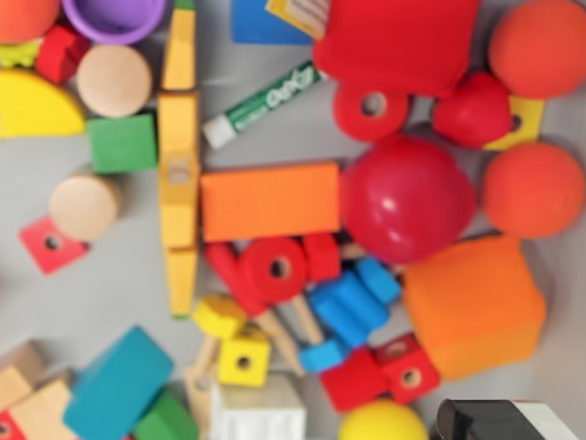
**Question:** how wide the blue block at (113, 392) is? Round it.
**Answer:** Roughly 5 centimetres

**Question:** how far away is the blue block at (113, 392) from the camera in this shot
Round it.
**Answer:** Roughly 45 centimetres

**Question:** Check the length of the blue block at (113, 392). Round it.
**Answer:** Roughly 8 centimetres

